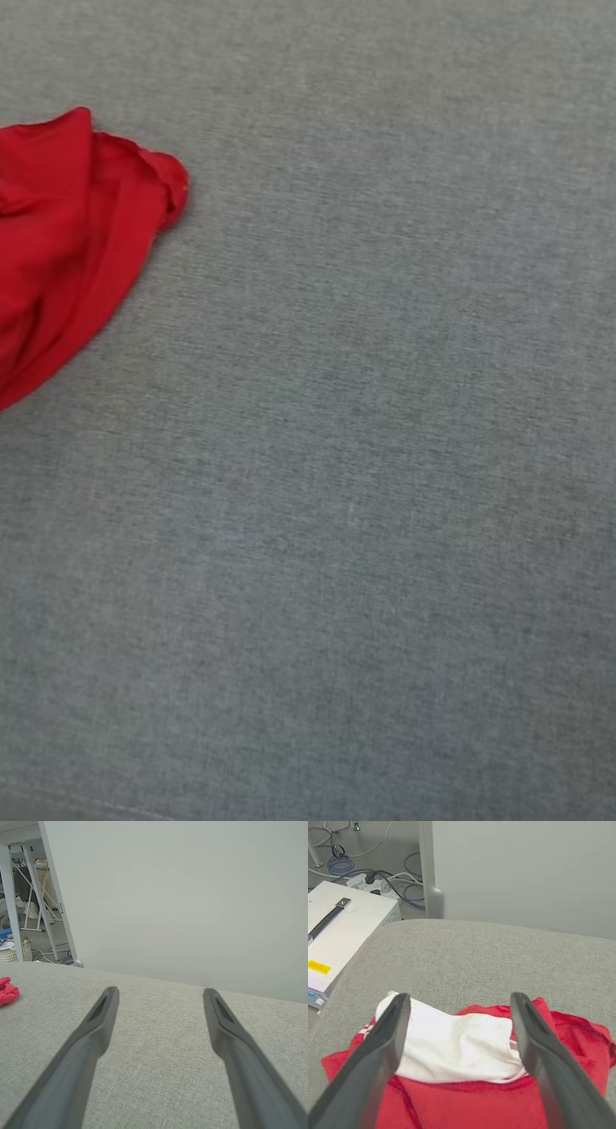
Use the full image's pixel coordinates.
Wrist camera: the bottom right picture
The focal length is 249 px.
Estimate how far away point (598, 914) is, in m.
0.558
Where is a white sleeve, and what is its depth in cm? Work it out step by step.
Pixel: (455, 1049)
Opposite edges: (459, 1081), (473, 1013)
Apparent span = sqrt((473 - 459)^2 + (1081 - 1013)^2) = 69 px
Physical span ≈ 5.4 cm
Distance = focal length * physical span / apparent span = 249 * 5.4 / 69 = 19.5 cm
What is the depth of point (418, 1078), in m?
0.187
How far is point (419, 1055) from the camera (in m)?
0.182
